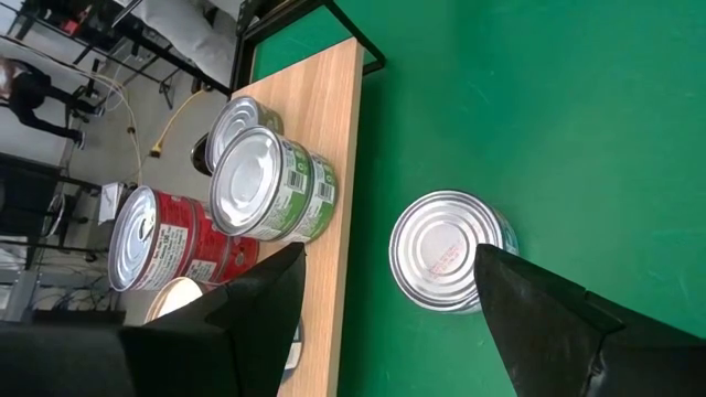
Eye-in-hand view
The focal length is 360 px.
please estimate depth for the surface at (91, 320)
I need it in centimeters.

about 220 centimeters

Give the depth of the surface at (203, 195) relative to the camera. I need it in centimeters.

about 205 centimeters

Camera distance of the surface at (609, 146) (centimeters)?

about 22 centimeters

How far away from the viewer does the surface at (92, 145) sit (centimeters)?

about 350 centimeters

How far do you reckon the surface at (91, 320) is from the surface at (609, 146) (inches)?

about 110 inches

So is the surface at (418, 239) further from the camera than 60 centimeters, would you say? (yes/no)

no

